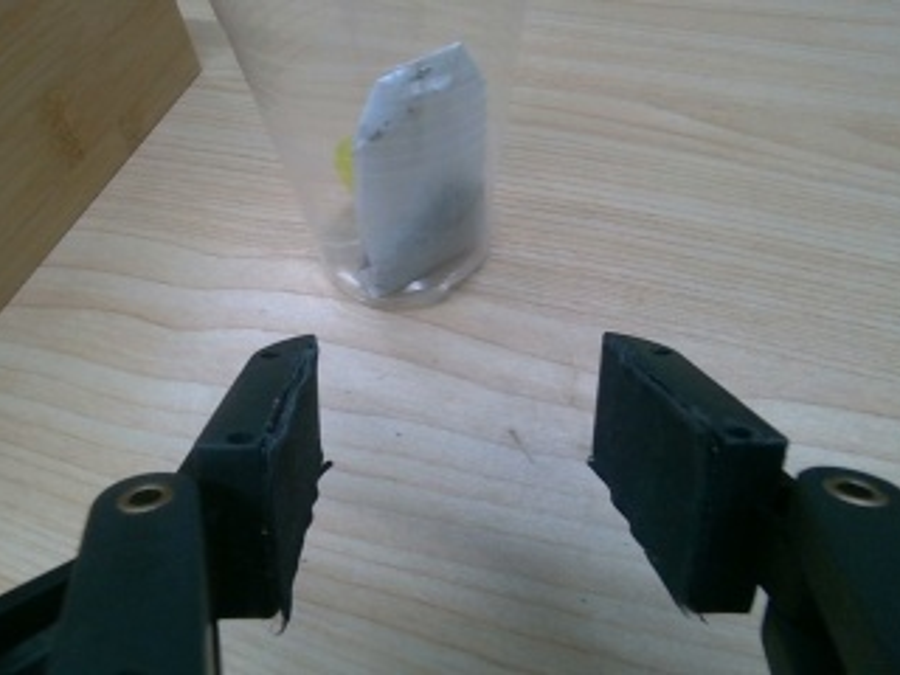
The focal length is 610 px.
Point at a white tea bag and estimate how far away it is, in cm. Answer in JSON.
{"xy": [417, 170], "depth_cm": 13.4}
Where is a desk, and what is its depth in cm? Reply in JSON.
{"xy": [797, 212], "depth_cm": 17.5}
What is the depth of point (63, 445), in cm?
15.0
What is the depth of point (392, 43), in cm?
10.4
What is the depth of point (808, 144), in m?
0.190
